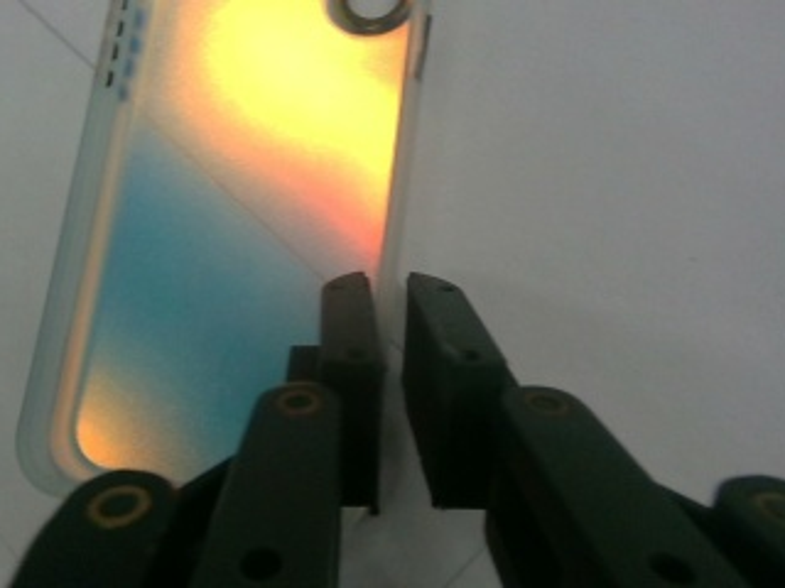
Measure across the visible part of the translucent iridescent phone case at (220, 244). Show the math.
Actual size ≈ 7.9 cm
Edges: (68, 212), (387, 280)
Size in the image = √((387 - 68)² + (280 - 212)²) = 326 px
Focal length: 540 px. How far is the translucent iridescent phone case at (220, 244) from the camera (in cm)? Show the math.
Distance from the camera = focal length × actual size / size in the image = 540 × 7.9 / 326 = 13.1 cm
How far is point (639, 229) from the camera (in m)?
0.111
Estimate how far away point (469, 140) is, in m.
0.118
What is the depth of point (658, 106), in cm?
11.4
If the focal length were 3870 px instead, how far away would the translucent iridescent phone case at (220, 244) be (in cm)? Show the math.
Distance from the camera = focal length × actual size / size in the image = 3870 × 7.9 / 326 = 93.8 cm
